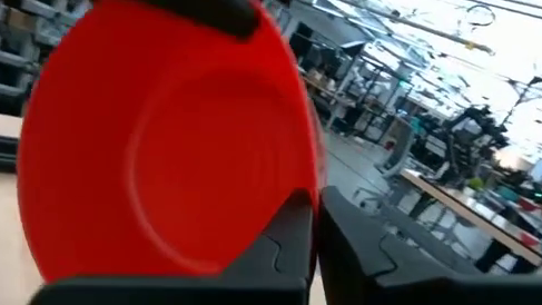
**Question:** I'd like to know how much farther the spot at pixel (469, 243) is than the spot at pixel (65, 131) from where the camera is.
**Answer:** 266.9 cm

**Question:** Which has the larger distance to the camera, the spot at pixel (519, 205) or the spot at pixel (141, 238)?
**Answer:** the spot at pixel (519, 205)

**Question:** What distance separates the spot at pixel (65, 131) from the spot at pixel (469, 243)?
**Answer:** 321.9 cm

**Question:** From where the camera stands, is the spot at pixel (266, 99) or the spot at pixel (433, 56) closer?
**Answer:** the spot at pixel (266, 99)

